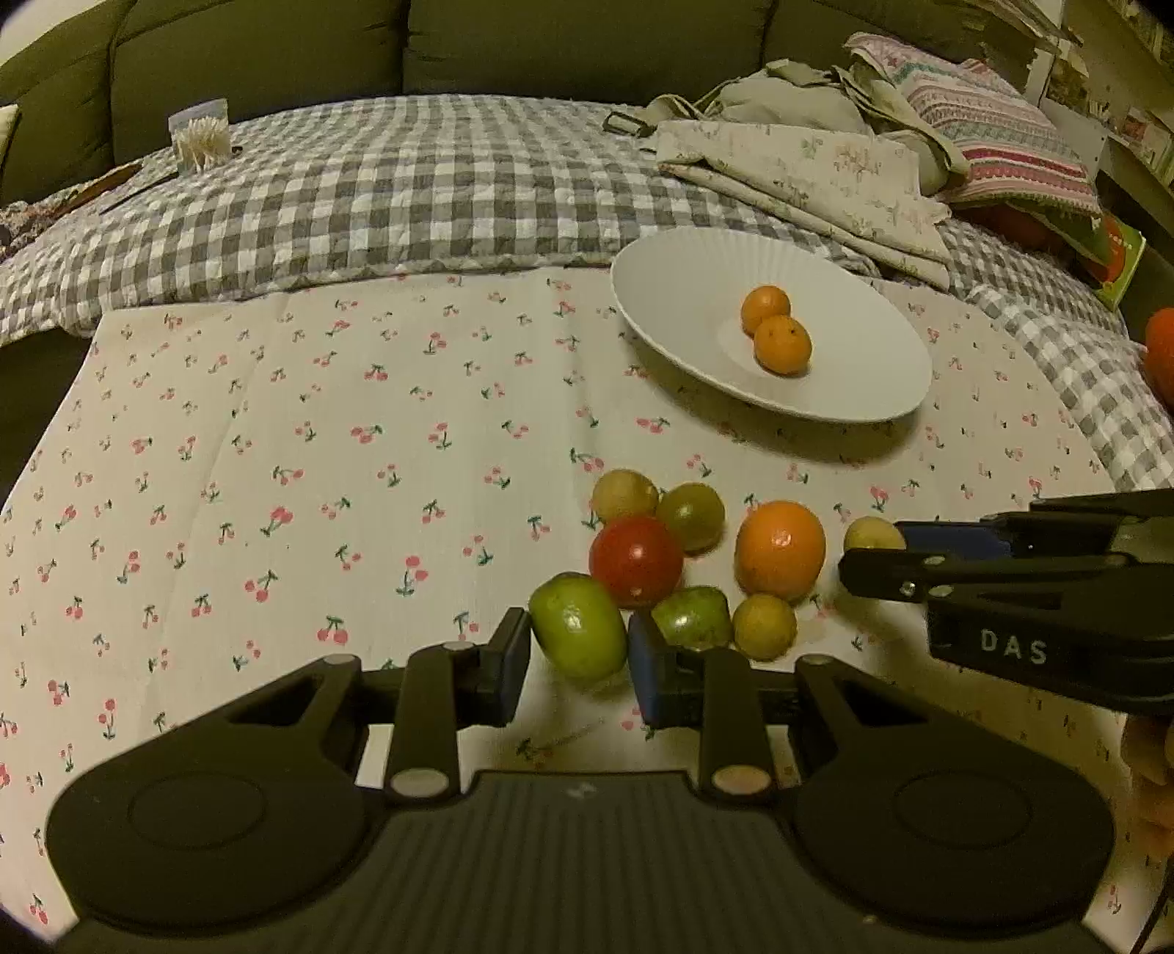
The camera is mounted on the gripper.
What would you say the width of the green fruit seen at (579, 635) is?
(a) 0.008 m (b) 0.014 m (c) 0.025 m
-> (c)
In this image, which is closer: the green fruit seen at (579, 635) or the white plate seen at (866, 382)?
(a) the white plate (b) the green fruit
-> (b)
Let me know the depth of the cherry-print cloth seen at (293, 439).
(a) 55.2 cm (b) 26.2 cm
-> (b)
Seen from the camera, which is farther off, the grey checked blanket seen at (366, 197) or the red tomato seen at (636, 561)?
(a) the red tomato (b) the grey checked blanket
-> (b)
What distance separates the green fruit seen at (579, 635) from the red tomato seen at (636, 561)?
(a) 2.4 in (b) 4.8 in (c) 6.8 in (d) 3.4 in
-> (a)
